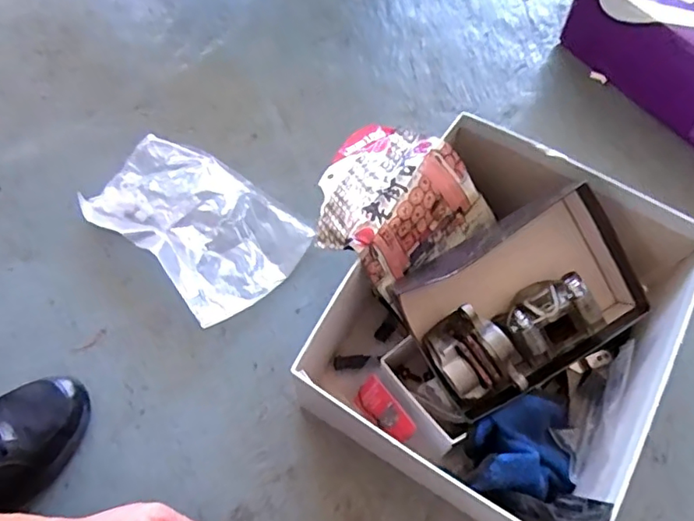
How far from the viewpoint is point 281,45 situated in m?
0.838

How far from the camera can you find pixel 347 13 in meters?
0.872

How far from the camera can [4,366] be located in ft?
2.107

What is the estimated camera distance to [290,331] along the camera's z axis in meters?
0.662

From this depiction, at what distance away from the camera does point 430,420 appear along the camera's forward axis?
1.818 ft

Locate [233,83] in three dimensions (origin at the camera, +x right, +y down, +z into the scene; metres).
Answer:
(-0.164, -0.253, 0.801)

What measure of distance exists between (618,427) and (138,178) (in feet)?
2.024

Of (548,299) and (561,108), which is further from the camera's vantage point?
(561,108)

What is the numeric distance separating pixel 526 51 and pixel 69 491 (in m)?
0.844

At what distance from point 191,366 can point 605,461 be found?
43.6cm

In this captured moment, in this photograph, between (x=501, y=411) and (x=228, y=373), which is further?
(x=228, y=373)

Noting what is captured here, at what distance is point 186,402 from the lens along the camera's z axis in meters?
0.626

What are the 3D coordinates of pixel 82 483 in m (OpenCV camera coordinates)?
(-0.279, 0.235, 0.589)

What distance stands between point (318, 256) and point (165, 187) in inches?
8.03

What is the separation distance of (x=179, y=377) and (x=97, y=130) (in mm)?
392

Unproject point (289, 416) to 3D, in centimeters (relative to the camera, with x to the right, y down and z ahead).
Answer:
(-6.4, 17.1, 61.5)

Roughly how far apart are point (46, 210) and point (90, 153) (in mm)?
132

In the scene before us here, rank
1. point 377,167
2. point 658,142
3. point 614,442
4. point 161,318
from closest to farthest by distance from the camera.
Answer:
point 614,442 → point 377,167 → point 161,318 → point 658,142

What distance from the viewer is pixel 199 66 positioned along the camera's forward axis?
0.826 meters

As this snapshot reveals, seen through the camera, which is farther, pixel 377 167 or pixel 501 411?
pixel 377 167

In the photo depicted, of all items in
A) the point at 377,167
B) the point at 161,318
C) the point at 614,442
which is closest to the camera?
the point at 614,442

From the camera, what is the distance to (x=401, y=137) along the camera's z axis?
60.3 centimetres

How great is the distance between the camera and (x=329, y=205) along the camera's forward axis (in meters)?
0.569
